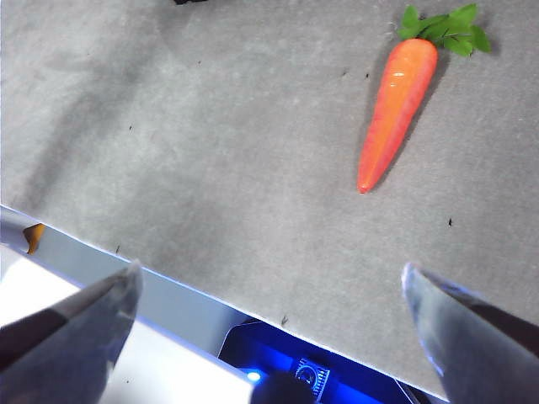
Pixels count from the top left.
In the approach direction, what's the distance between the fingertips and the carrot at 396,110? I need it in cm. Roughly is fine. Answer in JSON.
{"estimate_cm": 22}
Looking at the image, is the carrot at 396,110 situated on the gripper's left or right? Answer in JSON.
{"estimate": "right"}
